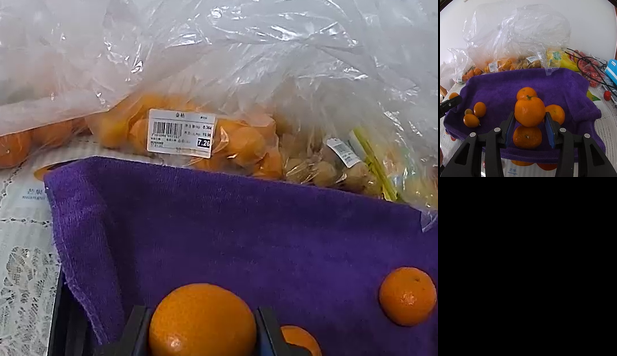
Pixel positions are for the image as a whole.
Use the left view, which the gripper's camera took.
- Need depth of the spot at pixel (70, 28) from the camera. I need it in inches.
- Maybe 7 inches.
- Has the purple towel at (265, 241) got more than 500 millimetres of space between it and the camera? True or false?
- false
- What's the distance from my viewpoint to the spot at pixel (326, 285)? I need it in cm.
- Depth: 22 centimetres.
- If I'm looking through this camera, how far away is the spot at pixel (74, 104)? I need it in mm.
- Approximately 170 millimetres.
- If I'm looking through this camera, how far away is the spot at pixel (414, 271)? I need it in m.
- The camera is 0.21 metres from the spot at pixel (414, 271).
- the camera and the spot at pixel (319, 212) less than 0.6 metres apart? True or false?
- true
